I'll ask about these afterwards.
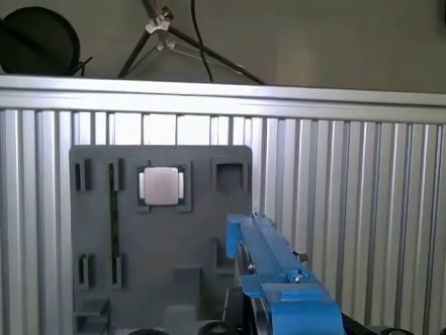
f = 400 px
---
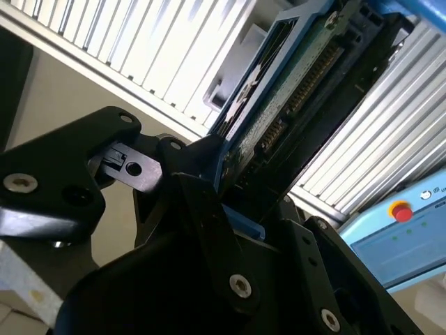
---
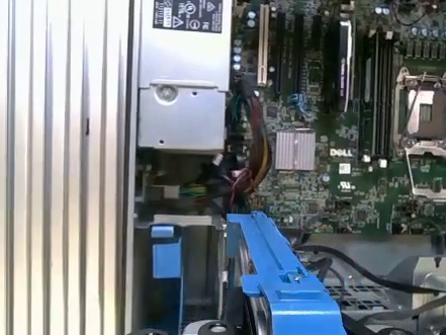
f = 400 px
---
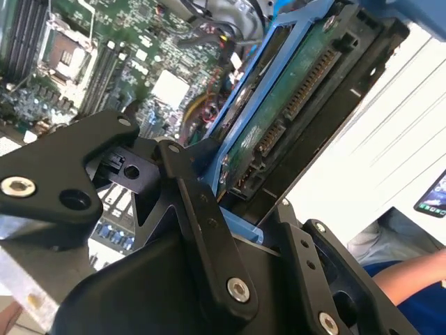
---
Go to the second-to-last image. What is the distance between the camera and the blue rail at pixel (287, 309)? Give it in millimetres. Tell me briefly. Close to 106 mm.
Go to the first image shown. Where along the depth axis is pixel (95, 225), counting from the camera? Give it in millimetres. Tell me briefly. The depth is 460 mm.
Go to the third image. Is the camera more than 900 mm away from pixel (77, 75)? no
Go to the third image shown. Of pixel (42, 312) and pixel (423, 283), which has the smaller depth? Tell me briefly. pixel (423, 283)
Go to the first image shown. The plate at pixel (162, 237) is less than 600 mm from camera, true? yes
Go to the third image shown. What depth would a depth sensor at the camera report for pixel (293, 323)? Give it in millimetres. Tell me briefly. Maybe 101 mm.
